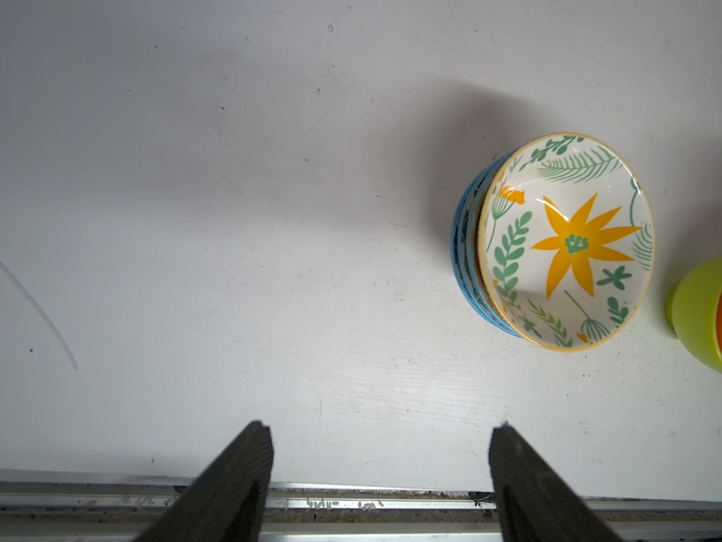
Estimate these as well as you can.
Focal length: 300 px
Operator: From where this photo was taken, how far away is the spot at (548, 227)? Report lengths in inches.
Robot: 8.5 inches, roughly.
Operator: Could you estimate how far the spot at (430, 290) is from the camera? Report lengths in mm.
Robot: That's 259 millimetres.
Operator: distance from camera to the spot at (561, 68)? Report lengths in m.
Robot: About 0.262 metres.
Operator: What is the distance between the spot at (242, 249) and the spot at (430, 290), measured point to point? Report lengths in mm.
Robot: Best guess: 156 millimetres.
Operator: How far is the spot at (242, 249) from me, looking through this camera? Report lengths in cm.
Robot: It's about 24.2 centimetres away.
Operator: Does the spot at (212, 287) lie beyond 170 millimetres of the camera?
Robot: yep
